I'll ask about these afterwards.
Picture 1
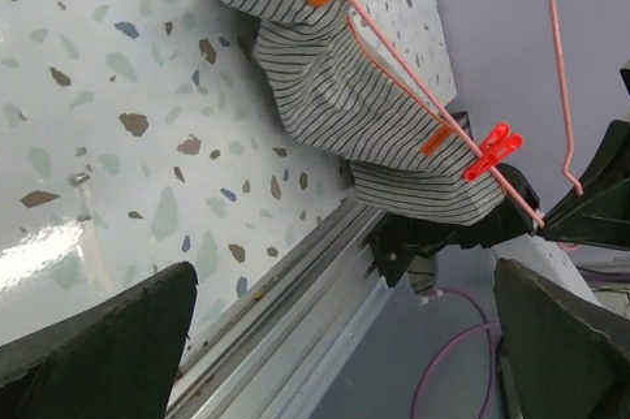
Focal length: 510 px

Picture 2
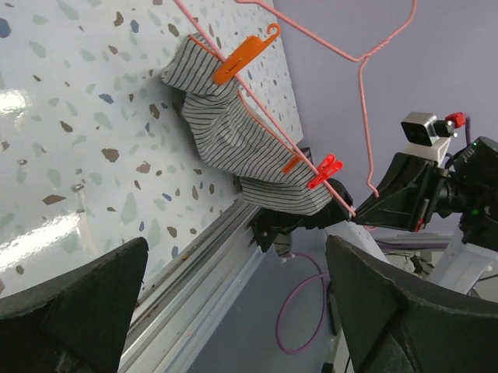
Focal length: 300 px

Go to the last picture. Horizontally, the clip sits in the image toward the right.
